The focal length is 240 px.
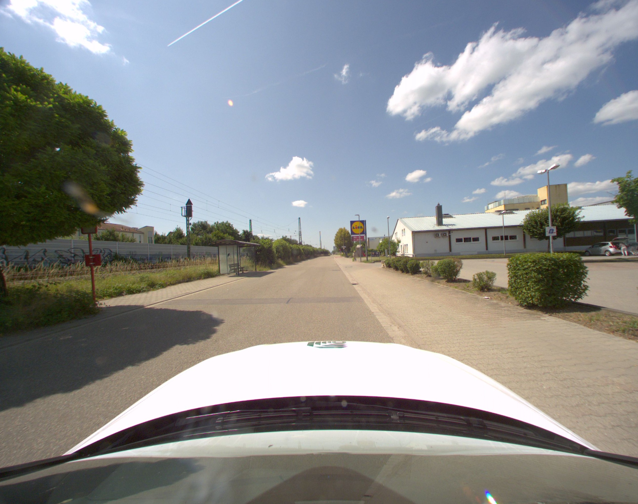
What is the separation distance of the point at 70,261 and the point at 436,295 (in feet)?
111

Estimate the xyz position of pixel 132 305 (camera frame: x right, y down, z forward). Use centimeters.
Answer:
(-617, 174, 771)

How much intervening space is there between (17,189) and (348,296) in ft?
27.3

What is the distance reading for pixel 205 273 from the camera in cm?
1610

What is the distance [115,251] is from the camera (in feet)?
96.8

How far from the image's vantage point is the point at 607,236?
3236 centimetres

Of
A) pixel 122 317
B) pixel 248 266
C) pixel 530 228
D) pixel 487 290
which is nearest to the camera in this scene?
pixel 122 317

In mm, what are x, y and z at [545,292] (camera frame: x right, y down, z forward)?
(4634, 859, 4992)

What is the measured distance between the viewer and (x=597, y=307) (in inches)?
188

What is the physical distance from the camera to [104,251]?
28096mm

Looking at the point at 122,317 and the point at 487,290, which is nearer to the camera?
the point at 122,317

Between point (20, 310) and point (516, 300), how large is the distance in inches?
423

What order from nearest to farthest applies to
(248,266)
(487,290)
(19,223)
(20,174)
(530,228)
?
(20,174), (19,223), (487,290), (248,266), (530,228)

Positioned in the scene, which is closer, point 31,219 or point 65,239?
point 31,219

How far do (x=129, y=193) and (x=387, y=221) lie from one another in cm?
3072

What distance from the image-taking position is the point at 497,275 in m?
7.13

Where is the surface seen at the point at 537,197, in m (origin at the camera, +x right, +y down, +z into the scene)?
(50.54, -12.39, 56.47)

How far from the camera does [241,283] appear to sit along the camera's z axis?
1377 cm

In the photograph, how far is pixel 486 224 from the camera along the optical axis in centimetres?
3559

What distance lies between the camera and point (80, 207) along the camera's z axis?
5.61m

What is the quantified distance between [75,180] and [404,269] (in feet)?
45.2

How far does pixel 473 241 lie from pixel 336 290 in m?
36.6
